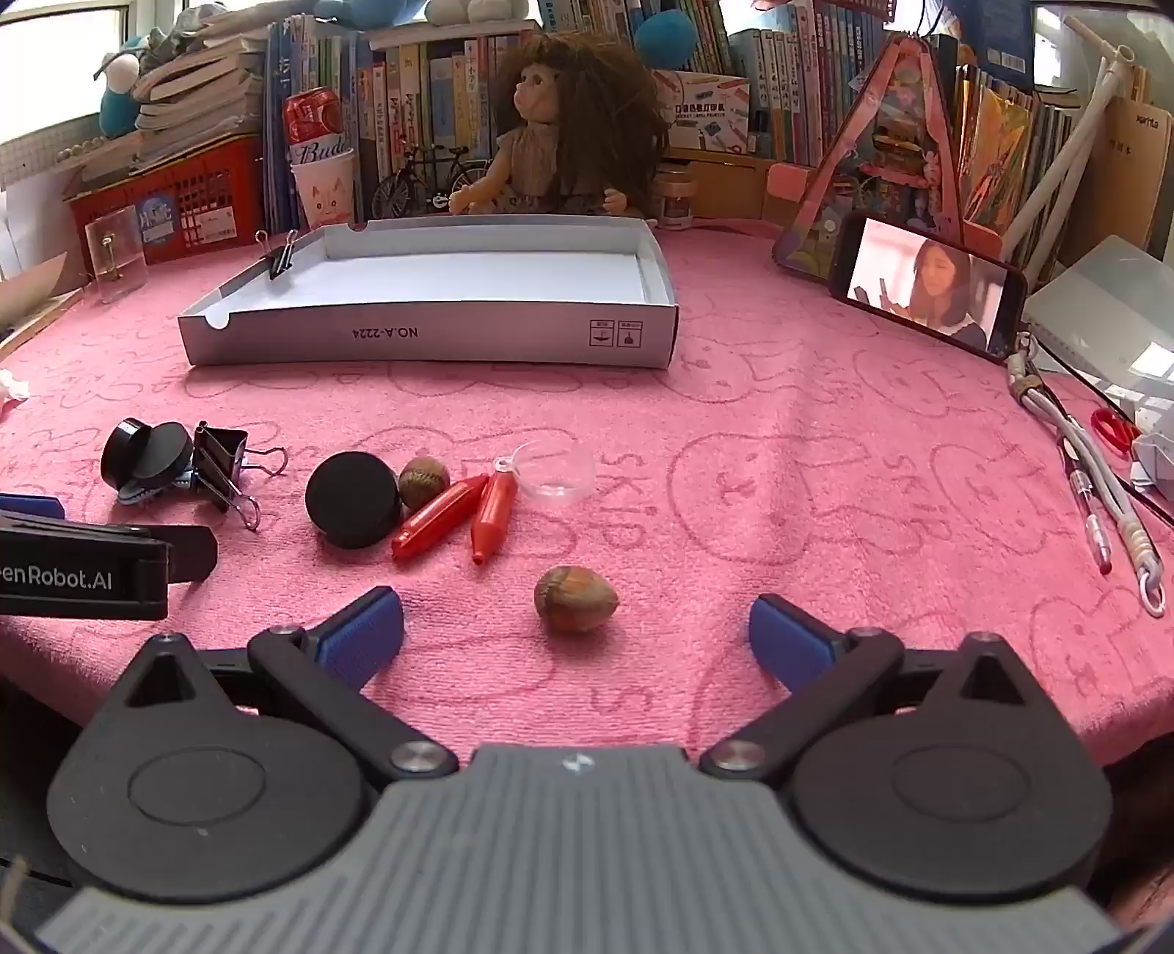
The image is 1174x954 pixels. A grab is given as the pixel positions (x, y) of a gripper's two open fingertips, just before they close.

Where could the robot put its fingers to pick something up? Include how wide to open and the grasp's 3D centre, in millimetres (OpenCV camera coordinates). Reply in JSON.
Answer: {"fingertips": [[544, 547], [624, 682]], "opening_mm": 55, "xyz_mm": [0, 41, 156]}

